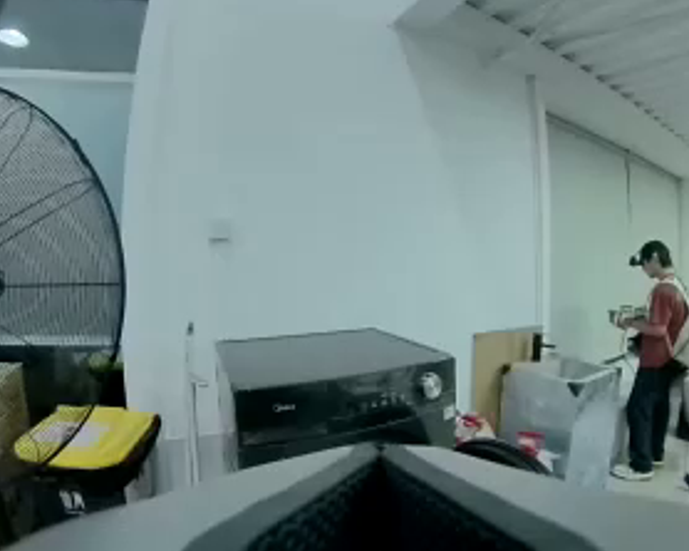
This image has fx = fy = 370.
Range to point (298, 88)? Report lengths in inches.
about 63.6 in

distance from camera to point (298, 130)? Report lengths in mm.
about 1624 mm

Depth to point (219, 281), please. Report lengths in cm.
about 149.9 cm

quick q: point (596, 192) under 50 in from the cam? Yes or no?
no

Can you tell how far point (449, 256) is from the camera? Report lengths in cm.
about 202.9 cm

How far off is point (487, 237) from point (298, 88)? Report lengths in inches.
about 53.7 in

